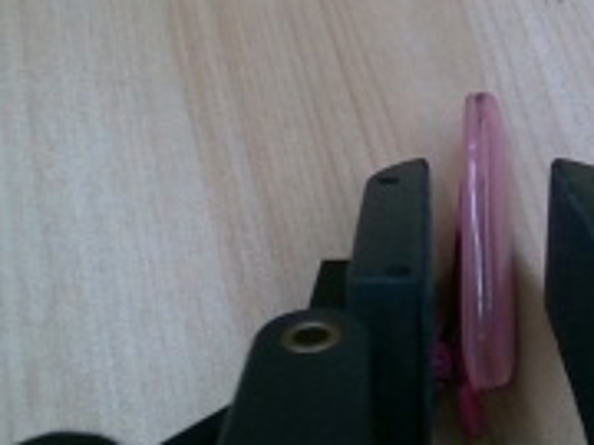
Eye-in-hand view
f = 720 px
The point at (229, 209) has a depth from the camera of 12.1cm.
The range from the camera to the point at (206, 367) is 11.2cm.
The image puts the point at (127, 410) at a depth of 11.1cm.
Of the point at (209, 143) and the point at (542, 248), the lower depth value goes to the point at (542, 248).
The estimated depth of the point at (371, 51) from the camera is 12.9cm.
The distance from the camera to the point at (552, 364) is 10.5cm.
